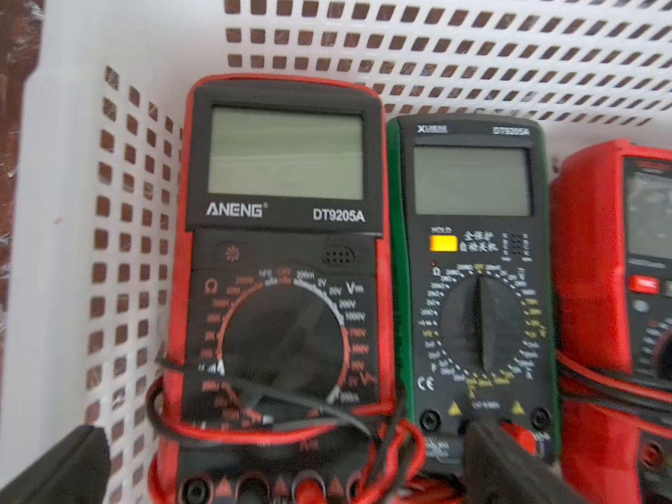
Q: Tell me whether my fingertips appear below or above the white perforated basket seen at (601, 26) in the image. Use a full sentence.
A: The fingertips appear below the white perforated basket seen at (601, 26) in the image.
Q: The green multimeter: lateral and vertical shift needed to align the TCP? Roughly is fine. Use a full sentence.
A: The alignment correction needed for the green multimeter in the gripper frame is 10 cm right and 2 cm up.
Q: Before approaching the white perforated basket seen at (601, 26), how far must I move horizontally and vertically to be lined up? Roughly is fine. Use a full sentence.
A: The in-plane displacement between the gripper axis and the white perforated basket amounts to 14 cm right and 9 cm up.
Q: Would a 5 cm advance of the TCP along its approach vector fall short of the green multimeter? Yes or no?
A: yes
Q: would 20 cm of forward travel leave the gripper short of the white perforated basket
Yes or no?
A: no
